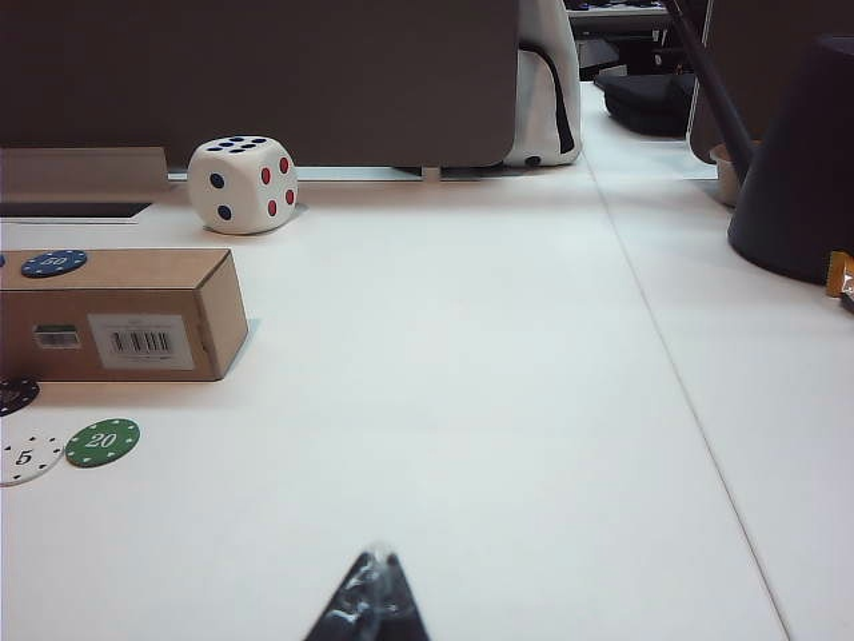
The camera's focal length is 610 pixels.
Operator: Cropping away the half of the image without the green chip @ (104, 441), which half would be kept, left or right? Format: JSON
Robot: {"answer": "left"}
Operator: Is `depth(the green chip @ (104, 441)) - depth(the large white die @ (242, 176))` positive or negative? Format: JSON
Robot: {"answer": "negative"}
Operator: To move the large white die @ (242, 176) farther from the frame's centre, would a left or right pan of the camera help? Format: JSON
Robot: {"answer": "right"}
